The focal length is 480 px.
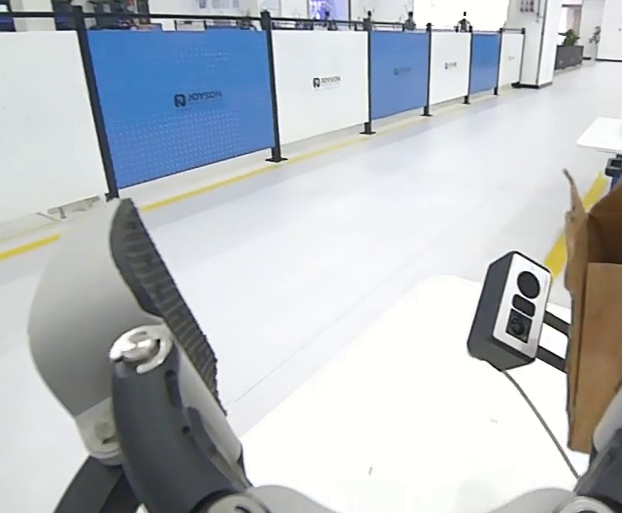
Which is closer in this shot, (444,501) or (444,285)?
(444,501)

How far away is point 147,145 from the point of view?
3257 millimetres

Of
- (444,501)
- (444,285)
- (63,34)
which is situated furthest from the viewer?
(63,34)

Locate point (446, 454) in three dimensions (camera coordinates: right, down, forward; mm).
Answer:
(147, 218, 520)

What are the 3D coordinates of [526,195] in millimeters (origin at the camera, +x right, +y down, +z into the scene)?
(1509, -423, 3160)

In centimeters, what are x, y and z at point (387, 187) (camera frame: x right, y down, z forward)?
(54.5, -49.4, 340.5)

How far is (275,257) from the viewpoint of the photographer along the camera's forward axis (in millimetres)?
2522

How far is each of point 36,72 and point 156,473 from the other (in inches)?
121.34

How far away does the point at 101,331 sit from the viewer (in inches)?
3.64

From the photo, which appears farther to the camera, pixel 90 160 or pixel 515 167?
pixel 515 167

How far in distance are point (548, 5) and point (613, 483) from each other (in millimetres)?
6789

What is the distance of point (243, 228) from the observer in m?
2.866

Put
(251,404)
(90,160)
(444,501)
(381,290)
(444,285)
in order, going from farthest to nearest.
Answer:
1. (90,160)
2. (381,290)
3. (251,404)
4. (444,285)
5. (444,501)

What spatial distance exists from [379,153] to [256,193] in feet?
4.421

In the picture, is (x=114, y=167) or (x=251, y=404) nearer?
(x=251, y=404)

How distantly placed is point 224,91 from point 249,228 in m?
1.266

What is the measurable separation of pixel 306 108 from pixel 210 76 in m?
0.989

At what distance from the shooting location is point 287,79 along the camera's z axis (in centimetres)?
393.6

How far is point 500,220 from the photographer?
109.76 inches

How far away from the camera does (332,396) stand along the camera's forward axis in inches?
24.39

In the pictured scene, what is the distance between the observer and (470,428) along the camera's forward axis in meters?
0.548

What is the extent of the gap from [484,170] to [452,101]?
2.672 metres

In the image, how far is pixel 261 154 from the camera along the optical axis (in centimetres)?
415.8
